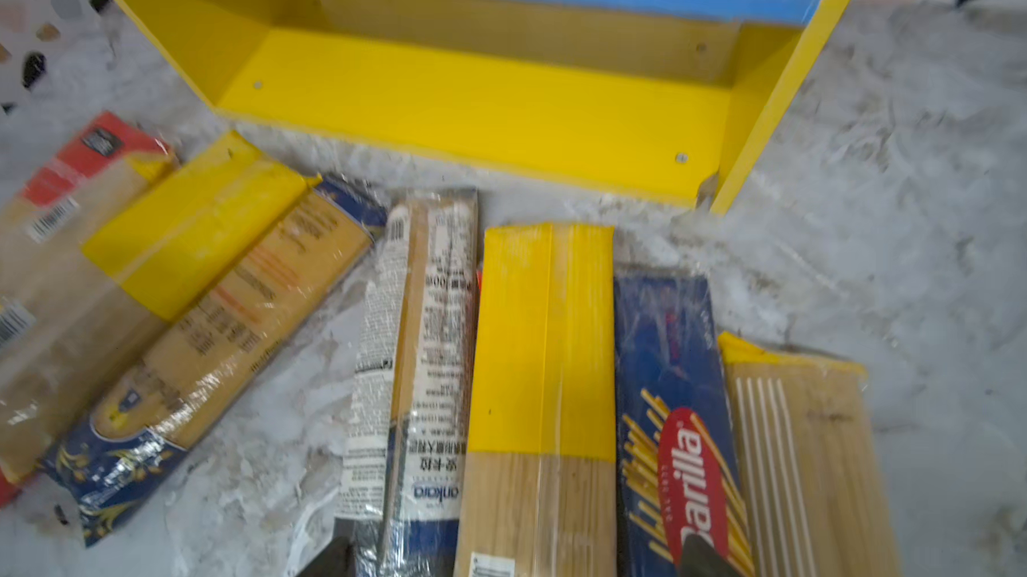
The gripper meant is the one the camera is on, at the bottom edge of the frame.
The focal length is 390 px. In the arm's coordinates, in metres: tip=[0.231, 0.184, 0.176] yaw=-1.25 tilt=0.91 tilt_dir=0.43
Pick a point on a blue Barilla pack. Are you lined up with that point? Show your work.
Blue Barilla pack: pixel (680, 490)
Spot straight below the gripper: (541, 541)
Offset right in the image ≈ 0.071 m
Offset up in the image ≈ 0.022 m
Image right, in the arm's axes = (cos(yaw), sin(yaw)) = (cos(-1.25), sin(-1.25)) = (0.315, -0.949)
Image up, in the arm's axes = (-sin(yaw), cos(yaw)) = (0.949, 0.315)
Move = offset right × image right + offset up × image up = 0.071 × (0.315, -0.949) + 0.022 × (0.949, 0.315) = (0.043, -0.060) m
Goal = tip + move = (0.231, 0.184) + (0.043, -0.060) = (0.274, 0.124) m
Length of the move = √(0.043² + (-0.060)²) = 0.074 m
Lined up (within 0.02 m)? 0.074 ≥ 0.02, so no
